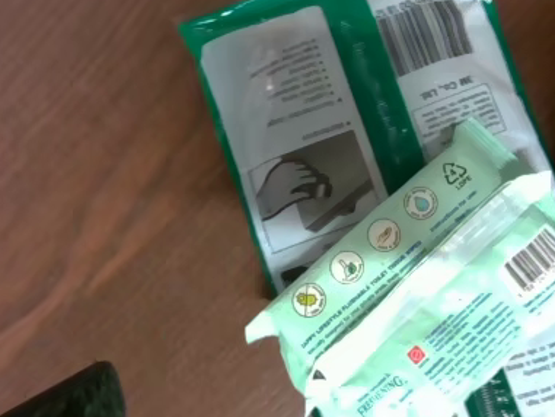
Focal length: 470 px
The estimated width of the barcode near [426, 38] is 3.6 centimetres.
